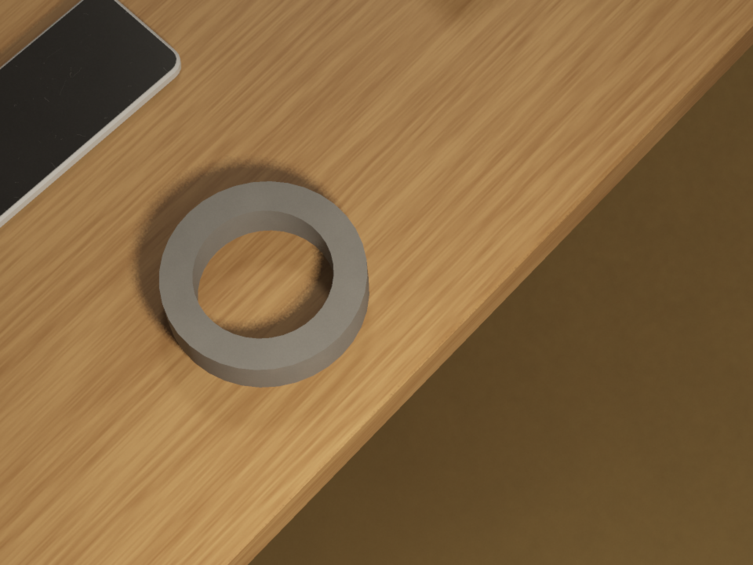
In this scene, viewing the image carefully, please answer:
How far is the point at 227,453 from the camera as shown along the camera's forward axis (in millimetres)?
1094

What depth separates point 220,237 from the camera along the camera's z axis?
3.728 feet

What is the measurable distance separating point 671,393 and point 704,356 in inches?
2.06

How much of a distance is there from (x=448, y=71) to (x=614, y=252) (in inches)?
37.66

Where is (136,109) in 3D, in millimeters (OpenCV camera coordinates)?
(-137, -99, 1183)

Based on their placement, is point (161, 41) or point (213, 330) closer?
point (213, 330)

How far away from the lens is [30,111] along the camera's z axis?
1179mm

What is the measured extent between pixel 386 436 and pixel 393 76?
897mm

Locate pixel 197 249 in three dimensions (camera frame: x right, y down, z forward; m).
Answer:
(-0.097, -0.018, 1.120)

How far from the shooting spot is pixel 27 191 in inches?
45.58

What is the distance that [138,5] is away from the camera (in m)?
1.217

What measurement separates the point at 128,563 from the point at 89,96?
0.277 metres

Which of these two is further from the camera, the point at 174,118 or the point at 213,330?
the point at 174,118

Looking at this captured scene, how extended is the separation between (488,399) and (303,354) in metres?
0.980

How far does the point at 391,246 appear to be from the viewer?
1143mm

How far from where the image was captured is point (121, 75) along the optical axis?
1187 mm

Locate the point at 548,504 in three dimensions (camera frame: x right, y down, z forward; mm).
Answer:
(166, 214, 2007)

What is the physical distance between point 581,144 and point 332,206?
0.148 m

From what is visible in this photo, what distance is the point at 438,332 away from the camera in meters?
1.119

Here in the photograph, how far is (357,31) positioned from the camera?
1.203 meters
